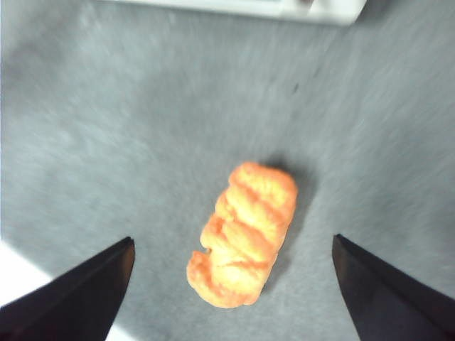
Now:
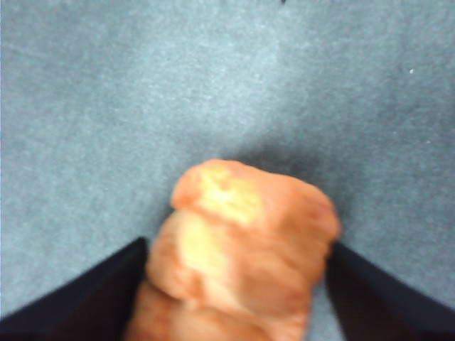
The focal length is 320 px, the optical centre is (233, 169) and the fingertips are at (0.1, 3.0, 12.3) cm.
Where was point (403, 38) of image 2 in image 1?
[356, 108]
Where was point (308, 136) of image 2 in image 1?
[302, 156]
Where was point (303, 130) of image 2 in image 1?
[299, 153]
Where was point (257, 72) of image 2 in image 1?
[279, 123]
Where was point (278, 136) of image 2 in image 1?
[287, 155]
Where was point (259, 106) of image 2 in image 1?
[279, 140]
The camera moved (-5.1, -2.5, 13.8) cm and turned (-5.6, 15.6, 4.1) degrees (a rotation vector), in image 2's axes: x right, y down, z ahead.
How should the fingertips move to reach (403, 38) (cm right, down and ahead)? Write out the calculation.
Same point in image 1: (356, 108)
Lens distortion: small
Corrected for the turn = (356, 108) rotated by (5.6, -15.6, -4.1) degrees = (260, 74)
Shift in x = 260 - 403 = -143 px
Pixels from centre = 260 - 233 = 27 px
Depth = (focal length * move right - pixels from centre * move ahead) / shift = (320 * (-5.1) - 27 * 13.8) / (-143) = (-1632 - 372.6) / (-143) = -2004.6 / (-143) = 14.0 cm
Right of the camera = (x - centre x) * depth / focal length = (403 - 233) * 14.0 / 320 = 7.4 cm
Down from the camera = (y - centre y) * depth / focal length = (38 - 169) * 14.0 / 320 = -5.7 cm
Offset = (right, down, depth) - fingertips = (7.4, -5.7, 14.0) - (0.1, 3.0, 12.3) = (7.3, -8.7, 1.7) cm
Between the fingers? no
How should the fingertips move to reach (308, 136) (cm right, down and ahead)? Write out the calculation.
Same point in image 1: (302, 156)
Lens distortion: small
Corrected for the turn = (302, 156) rotated by (5.6, -15.6, -4.1) degrees = (212, 123)
Shift in x = 212 - 308 = -96 px
Pixels from centre = 212 - 233 = -21 px
Depth = (focal length * move right - pixels from centre * move ahead) / shift = (320 * (-5.1) - (-21) * 13.8) / (-96) = (-1632 - (-289.8)) / (-96) = -1342.2 / (-96) = 14.0 cm
Right of the camera = (x - centre x) * depth / focal length = (308 - 233) * 14.0 / 320 = 3.3 cm
Down from the camera = (y - centre y) * depth / focal length = (136 - 169) * 14.0 / 320 = -1.4 cm
Offset = (right, down, depth) - fingertips = (3.3, -1.4, 14.0) - (0.1, 3.0, 12.3) = (3.2, -4.4, 1.7) cm
Between the fingers? no
